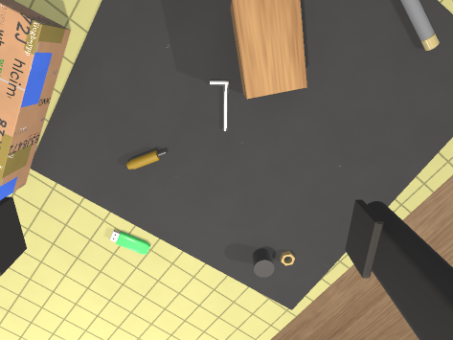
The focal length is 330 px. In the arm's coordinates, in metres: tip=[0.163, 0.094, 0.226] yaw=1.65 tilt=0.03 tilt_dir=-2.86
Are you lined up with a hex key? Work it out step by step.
Hex key: pixel (224, 100)
Going straight down, the gripper lands at: (210, 106)
Gap right in the picture ≈ 0.015 m
Gap up in the picture ≈ 0.008 m
Picture right, in the arm's axes = (cos(yaw), sin(yaw)) = (cos(1.65), sin(1.65)) = (-0.079, 0.997)
Picture up, in the arm's axes = (-sin(yaw), cos(yaw)) = (-0.997, -0.079)
Move = gap right * picture right + gap up * picture up = 0.015 * (-0.079, 0.997) + 0.008 * (-0.997, -0.079) = (-0.009, 0.014) m
Target = tip + move = (0.163, 0.094) + (-0.009, 0.014) = (0.154, 0.108) m
Length of the move = sqrt((-0.009)^2 + 0.014^2) = 0.017 m
Lined up (within 0.02 m)? 0.017 < 0.02, so yes
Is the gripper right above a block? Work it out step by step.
Block: pixel (269, 41)
Going straight down, the gripper lands at: (210, 106)
Gap right in the picture ≈ 0.053 m
Gap up in the picture ≈ 0.062 m
Picture right, in the arm's axes = (cos(yaw), sin(yaw)) = (cos(1.65), sin(1.65)) = (-0.079, 0.997)
Picture up, in the arm's axes = (-sin(yaw), cos(yaw)) = (-0.997, -0.079)
Move = gap right * picture right + gap up * picture up = 0.053 * (-0.079, 0.997) + 0.062 * (-0.997, -0.079) = (-0.066, 0.048) m
Target = tip + move = (0.163, 0.094) + (-0.066, 0.048) = (0.097, 0.142) m
Length of the move = sqrt((-0.066)^2 + 0.048^2) = 0.082 m
Lined up (within 0.02 m)? 0.082 >= 0.02, so no
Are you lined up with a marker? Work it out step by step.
Marker: pixel (414, 10)
Going straight down, the gripper lands at: (210, 106)
Gap right in the picture ≈ 0.195 m
Gap up in the picture ≈ 0.093 m
Picture right, in the arm's axes = (cos(yaw), sin(yaw)) = (cos(1.65), sin(1.65)) = (-0.079, 0.997)
Picture up, in the arm's axes = (-sin(yaw), cos(yaw)) = (-0.997, -0.079)
Move = gap right * picture right + gap up * picture up = 0.195 * (-0.079, 0.997) + 0.093 * (-0.997, -0.079) = (-0.108, 0.187) m
Target = tip + move = (0.163, 0.094) + (-0.108, 0.187) = (0.055, 0.281) m
Length of the move = sqrt((-0.108)^2 + 0.187^2) = 0.216 m
Lined up (within 0.02 m)? 0.216 >= 0.02, so no
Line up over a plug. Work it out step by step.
Plug: pixel (146, 159)
Going straight down, the gripper lands at: (210, 106)
Gap right in the picture ≈ -0.073 m
Gap up in the picture ≈ -0.057 m
Picture right, in the arm's axes = (cos(yaw), sin(yaw)) = (cos(1.65), sin(1.65)) = (-0.079, 0.997)
Picture up, in the arm's axes = (-sin(yaw), cos(yaw)) = (-0.997, -0.079)
Move = gap right * picture right + gap up * picture up = -0.073 * (-0.079, 0.997) + (-0.057) * (-0.997, -0.079) = (0.063, -0.068) m
Target = tip + move = (0.163, 0.094) + (0.063, -0.068) = (0.226, 0.026) m
Length of the move = sqrt(0.063^2 + (-0.068)^2) = 0.093 m
Lined up already (within 0.02 m)? 0.093 >= 0.02, so no
